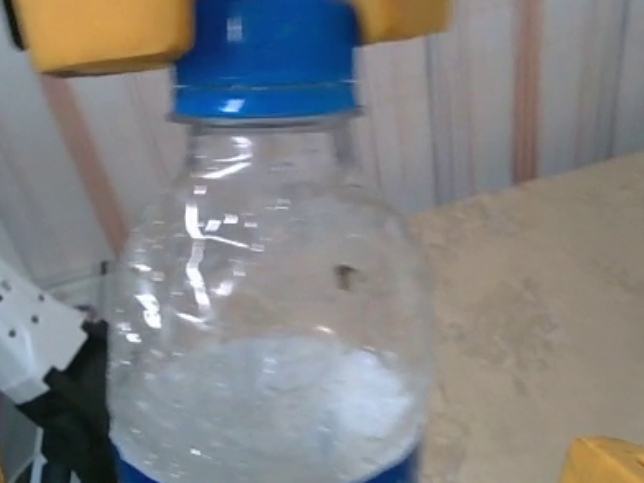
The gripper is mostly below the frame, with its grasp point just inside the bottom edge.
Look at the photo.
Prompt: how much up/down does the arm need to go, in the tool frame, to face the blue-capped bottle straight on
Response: up: 1.6 cm

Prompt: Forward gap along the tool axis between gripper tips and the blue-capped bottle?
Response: 1.7 cm

